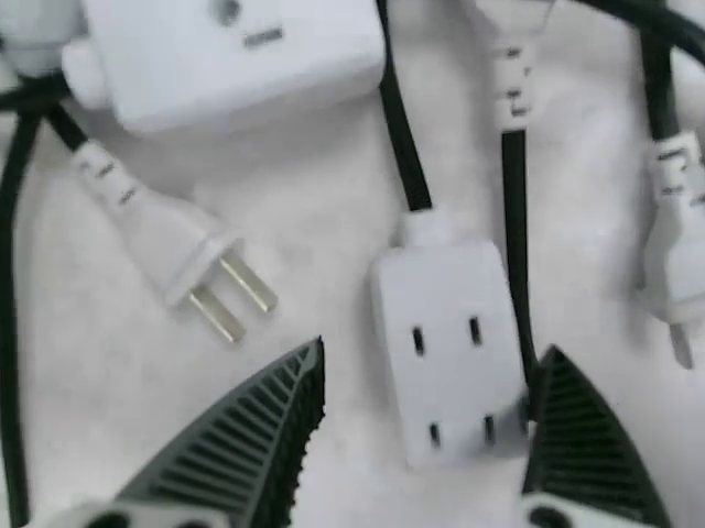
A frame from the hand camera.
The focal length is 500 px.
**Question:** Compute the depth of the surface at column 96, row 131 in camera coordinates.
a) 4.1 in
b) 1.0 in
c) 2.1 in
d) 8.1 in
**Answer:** a

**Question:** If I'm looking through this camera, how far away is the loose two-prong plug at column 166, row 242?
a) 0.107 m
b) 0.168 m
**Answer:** a

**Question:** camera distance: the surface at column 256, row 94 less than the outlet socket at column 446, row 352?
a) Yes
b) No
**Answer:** a

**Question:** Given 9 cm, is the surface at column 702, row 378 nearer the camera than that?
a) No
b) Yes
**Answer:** a

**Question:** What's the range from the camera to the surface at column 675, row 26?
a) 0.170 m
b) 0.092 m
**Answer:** b

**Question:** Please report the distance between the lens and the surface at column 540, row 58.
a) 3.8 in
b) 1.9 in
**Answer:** a

